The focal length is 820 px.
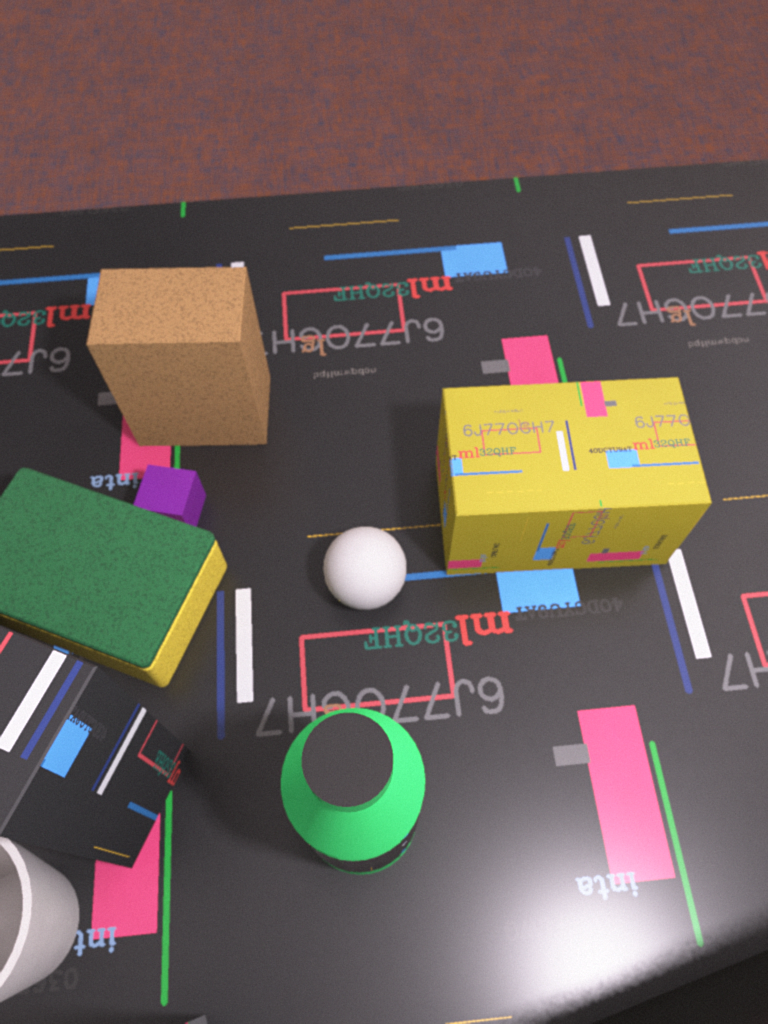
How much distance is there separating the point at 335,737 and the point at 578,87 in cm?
165.9

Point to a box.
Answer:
[566, 475]

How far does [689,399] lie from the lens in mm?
495

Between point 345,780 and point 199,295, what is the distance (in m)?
0.258

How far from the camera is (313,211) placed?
0.570m

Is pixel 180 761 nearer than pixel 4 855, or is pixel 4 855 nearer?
pixel 4 855

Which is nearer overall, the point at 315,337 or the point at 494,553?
the point at 494,553

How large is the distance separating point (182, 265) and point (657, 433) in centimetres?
33.3

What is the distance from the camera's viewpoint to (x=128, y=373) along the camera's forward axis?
41.9 centimetres

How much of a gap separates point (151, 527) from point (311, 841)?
7.43 inches

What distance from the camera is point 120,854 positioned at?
0.356m

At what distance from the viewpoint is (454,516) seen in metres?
0.386

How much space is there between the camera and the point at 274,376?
0.505 metres

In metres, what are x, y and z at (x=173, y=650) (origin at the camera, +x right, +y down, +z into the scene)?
(-0.105, 0.069, 0.408)

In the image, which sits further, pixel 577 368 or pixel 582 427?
pixel 577 368

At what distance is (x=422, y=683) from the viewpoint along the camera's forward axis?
1.366 feet

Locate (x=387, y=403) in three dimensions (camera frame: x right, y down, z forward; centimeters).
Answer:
(0.2, -6.6, 49.5)

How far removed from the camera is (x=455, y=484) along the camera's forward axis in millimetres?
386
